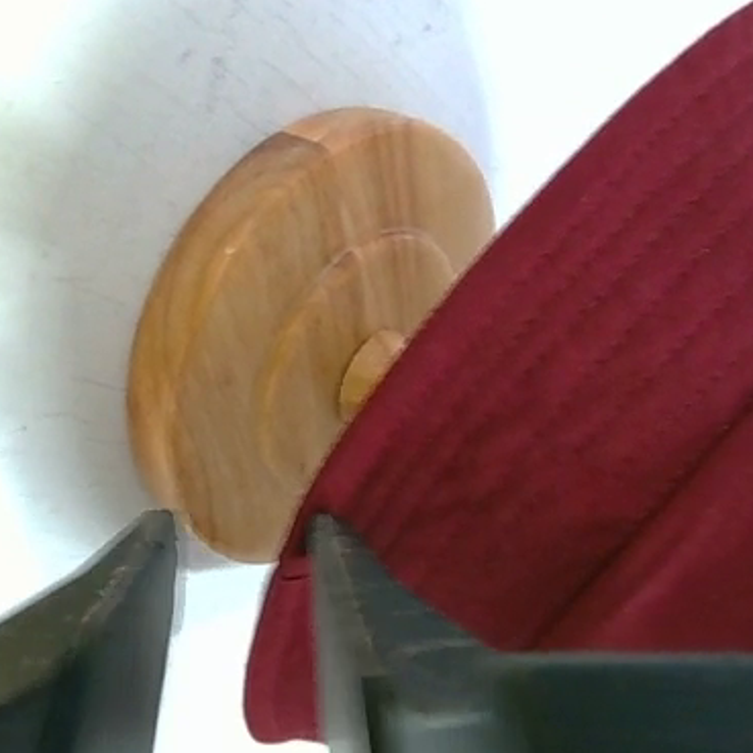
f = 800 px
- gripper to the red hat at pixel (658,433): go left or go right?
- Should be right.
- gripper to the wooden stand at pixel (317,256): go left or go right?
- Should be right.
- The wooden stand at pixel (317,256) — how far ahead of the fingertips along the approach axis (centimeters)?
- The wooden stand at pixel (317,256): 10.3 centimeters.
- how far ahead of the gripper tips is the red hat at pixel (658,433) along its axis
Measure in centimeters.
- About 0.7 centimeters, forward only.
